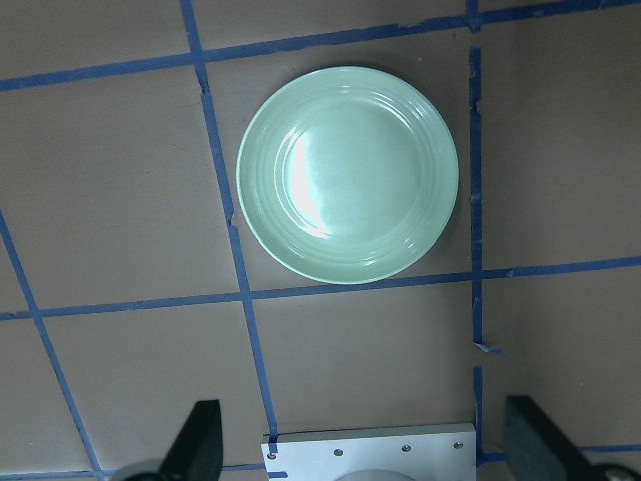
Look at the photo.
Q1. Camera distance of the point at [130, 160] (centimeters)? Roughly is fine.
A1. The point at [130, 160] sits about 45 centimeters away.

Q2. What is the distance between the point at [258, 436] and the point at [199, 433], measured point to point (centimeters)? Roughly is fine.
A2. They're about 48 centimeters apart.

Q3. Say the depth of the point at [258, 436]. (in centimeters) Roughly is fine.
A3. Close to 56 centimeters.

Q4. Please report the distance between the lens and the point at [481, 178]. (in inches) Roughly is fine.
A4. Its depth is about 17 inches.

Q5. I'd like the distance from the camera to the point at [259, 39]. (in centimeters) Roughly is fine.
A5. Looks like 40 centimeters.

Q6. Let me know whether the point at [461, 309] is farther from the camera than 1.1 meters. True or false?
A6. False

